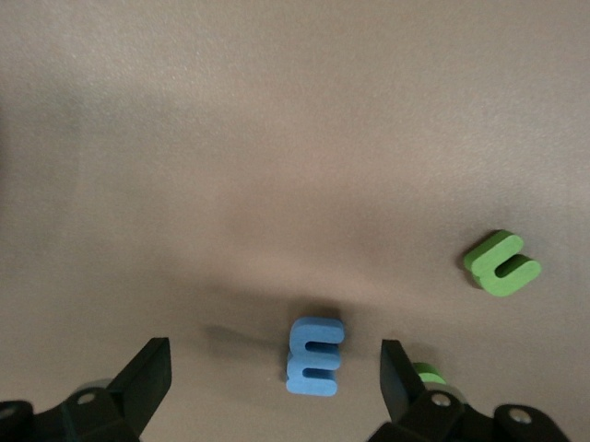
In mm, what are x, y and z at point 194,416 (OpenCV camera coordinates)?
(-52, 96, 178)

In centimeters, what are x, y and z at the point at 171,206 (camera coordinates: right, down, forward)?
(-5.5, -0.8, 15.5)

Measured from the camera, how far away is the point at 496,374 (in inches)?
6.70

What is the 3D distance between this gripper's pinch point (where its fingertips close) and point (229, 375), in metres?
0.027

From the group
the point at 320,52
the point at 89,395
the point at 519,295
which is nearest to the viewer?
the point at 89,395

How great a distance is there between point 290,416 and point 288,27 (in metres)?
0.177

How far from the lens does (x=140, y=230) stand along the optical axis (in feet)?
0.517

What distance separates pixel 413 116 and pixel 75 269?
16.3 cm

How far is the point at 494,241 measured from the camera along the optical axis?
0.151 metres

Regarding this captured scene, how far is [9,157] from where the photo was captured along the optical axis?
0.498 feet

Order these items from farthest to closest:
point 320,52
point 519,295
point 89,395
point 519,295 → point 320,52 → point 89,395

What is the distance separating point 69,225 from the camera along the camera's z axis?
0.517ft

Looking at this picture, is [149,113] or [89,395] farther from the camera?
[149,113]

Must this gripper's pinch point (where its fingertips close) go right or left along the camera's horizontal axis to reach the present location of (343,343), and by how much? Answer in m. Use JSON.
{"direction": "right", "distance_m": 0.032}

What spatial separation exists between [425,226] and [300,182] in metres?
0.057

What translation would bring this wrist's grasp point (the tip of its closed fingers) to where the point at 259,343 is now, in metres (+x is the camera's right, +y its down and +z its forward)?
(-0.008, -0.006, 0.004)

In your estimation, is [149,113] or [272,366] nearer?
[149,113]

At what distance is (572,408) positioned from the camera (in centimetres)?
17.3

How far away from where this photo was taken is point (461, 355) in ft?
0.552

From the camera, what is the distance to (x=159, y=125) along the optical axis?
0.148 m

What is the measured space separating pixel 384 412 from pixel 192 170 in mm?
148

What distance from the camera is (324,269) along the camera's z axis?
160mm

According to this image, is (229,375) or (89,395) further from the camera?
(229,375)

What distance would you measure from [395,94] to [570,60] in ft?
0.227

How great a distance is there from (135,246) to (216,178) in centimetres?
4.9

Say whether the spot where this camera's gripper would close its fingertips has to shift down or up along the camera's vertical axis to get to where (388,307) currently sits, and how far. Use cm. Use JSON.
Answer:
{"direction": "up", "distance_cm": 2.5}

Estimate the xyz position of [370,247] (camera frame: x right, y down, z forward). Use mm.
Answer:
(32, 10, 157)
